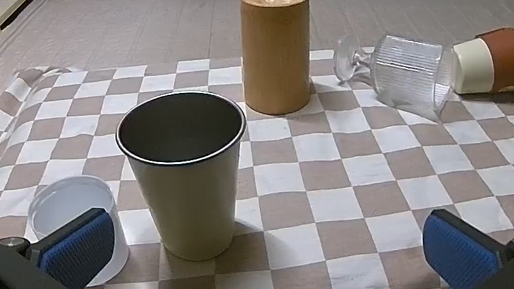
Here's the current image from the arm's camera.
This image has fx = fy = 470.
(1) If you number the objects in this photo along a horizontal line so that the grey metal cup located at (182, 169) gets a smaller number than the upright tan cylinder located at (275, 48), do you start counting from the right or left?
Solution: left
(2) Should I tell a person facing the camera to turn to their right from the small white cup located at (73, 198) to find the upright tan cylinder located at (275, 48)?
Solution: no
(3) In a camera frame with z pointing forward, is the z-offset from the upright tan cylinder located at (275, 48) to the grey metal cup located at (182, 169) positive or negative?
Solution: negative
